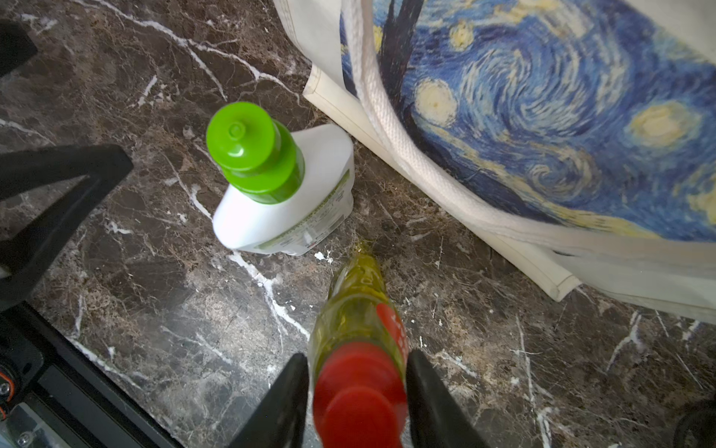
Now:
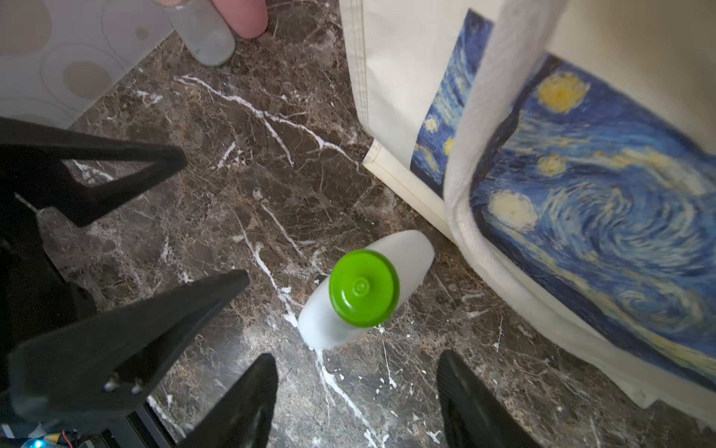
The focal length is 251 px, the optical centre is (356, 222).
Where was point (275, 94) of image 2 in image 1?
[199, 19]
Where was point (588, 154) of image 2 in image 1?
[489, 13]
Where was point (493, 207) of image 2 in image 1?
[419, 105]
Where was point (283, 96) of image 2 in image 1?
[209, 22]
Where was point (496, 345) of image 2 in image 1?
[437, 263]
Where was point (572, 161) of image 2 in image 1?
[478, 25]
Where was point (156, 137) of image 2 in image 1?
[56, 72]
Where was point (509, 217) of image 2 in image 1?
[434, 113]
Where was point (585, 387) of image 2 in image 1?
[512, 291]
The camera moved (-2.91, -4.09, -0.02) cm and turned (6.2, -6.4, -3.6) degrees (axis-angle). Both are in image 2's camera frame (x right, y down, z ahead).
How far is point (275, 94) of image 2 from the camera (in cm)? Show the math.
Same point in image 1: (199, 19)
Lens distortion: small, but non-square pixels can throw off triangulation
Depth by eye ≈ 35.1 cm
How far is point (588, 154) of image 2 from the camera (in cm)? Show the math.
Same point in image 1: (489, 13)
Lens distortion: small, but non-square pixels can throw off triangulation
Depth by eye ≈ 11.5 cm
